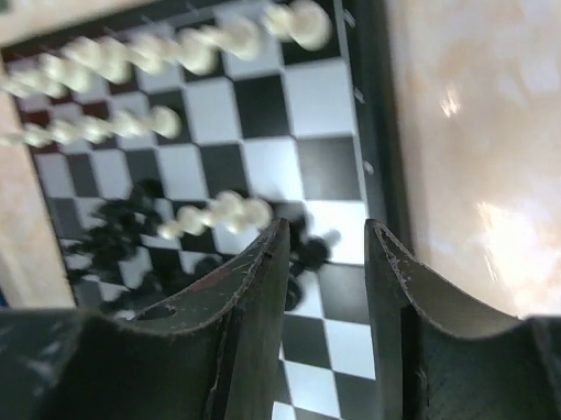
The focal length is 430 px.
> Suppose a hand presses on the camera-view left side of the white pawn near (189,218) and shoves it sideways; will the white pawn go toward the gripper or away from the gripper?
Toward the gripper.
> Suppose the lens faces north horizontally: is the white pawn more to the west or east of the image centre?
West.
